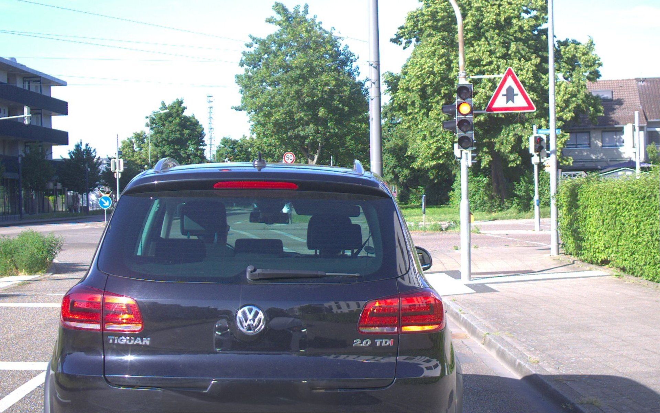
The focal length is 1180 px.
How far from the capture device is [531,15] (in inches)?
1945

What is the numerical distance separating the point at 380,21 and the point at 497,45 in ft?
18.5

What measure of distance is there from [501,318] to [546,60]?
3734 cm

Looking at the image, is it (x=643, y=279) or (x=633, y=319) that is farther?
(x=643, y=279)

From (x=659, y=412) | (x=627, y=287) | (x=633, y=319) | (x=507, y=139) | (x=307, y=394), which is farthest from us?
(x=507, y=139)

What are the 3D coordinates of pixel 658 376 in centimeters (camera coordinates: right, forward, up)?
(254, 906, -133)

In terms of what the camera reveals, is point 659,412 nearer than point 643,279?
Yes

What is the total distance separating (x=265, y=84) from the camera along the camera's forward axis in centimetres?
7018

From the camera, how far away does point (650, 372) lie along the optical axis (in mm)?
9252

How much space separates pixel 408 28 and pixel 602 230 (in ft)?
109

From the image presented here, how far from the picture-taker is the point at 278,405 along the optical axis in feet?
15.3

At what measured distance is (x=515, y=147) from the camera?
49.0 meters

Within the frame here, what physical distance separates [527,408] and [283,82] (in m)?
64.2

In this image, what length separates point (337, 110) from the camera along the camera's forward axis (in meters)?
67.0

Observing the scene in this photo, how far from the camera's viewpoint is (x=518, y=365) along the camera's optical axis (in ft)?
34.2

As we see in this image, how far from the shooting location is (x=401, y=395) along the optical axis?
4.66 metres

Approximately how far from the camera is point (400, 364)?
477 cm

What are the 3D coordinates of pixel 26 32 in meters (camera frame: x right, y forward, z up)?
(-5.06, 19.77, 2.82)

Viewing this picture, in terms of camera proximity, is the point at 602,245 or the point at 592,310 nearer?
the point at 592,310

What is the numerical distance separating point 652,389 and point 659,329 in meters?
3.62

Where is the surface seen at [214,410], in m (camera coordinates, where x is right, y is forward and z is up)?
(-0.45, 4.72, -0.83)

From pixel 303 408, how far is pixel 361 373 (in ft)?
0.91

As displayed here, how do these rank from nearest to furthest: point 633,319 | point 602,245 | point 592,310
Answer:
1. point 633,319
2. point 592,310
3. point 602,245
